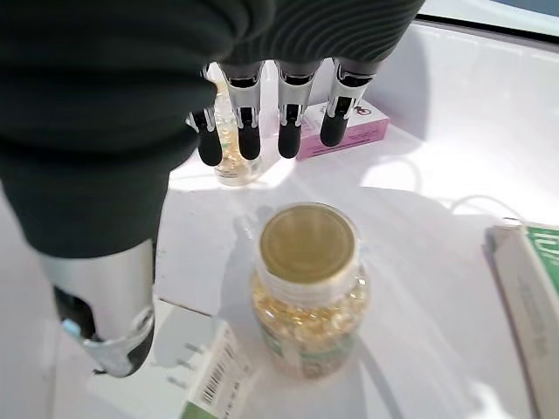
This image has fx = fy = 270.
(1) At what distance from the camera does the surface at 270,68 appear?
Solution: about 11.8 inches
